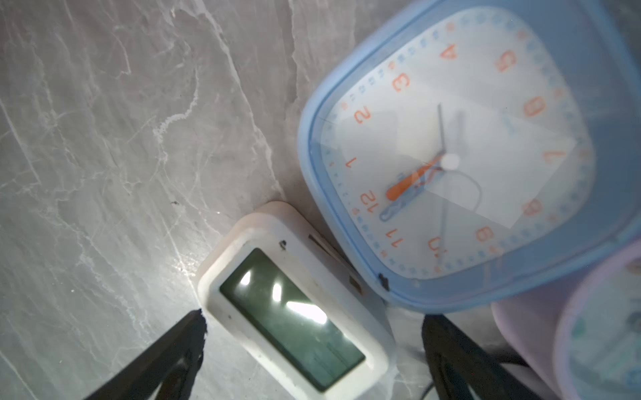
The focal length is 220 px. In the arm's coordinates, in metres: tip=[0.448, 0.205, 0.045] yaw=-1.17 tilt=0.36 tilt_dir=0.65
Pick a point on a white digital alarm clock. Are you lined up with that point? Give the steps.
White digital alarm clock: at (294, 309)
Where the gripper would land: (315, 323)
Error right in the picture ≈ -0.008 m
Error up in the picture ≈ 0.006 m
Picture right, in the arm's axes = (cos(yaw), sin(yaw)) = (cos(-1.17), sin(-1.17)) = (0.390, -0.921)
Picture up, in the arm's axes = (-sin(yaw), cos(yaw)) = (0.921, 0.390)
Move = error right × picture right + error up × picture up = -0.008 × (0.390, -0.921) + 0.006 × (0.921, 0.390) = (0.002, 0.010) m
Goal = tip + move = (0.448, 0.205) + (0.002, 0.010) = (0.450, 0.215) m
Distance to move = √(0.002² + 0.010²) = 0.010 m
Lined up (within 0.02 m)? 0.010 < 0.02, so yes
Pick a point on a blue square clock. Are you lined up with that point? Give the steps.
Blue square clock: at (468, 155)
Where the gripper would land: (315, 323)
Error right in the picture ≈ 0.053 m
Error up in the picture ≈ 0.066 m
Picture right, in the arm's axes = (cos(yaw), sin(yaw)) = (cos(-1.17), sin(-1.17)) = (0.390, -0.921)
Picture up, in the arm's axes = (-sin(yaw), cos(yaw)) = (0.921, 0.390)
Move = error right × picture right + error up × picture up = 0.053 × (0.390, -0.921) + 0.066 × (0.921, 0.390) = (0.081, -0.023) m
Goal = tip + move = (0.448, 0.205) + (0.081, -0.023) = (0.529, 0.182) m
Distance to move = √(0.081² + (-0.023)²) = 0.084 m
Lined up (within 0.02 m)? 0.084 ≥ 0.02, so no
